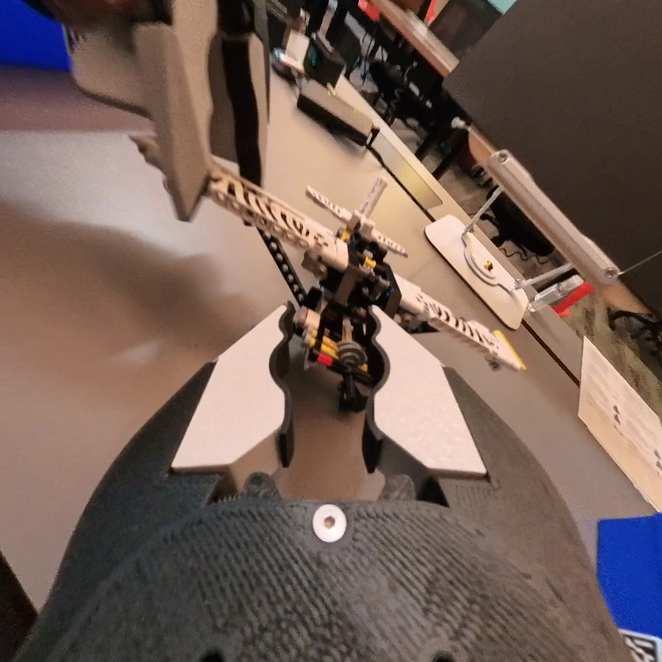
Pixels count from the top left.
Estimate how far from the lens the blue bin at (630, 573) is.
25.7 centimeters

Say which is nearer to the lens: the toy plane at (351, 272) or the spot at pixel (575, 515).
the toy plane at (351, 272)

Range to the spot at pixel (503, 1)?
354.6 centimeters

distance from camera to the spot at pixel (456, 305)?
40.3 centimeters

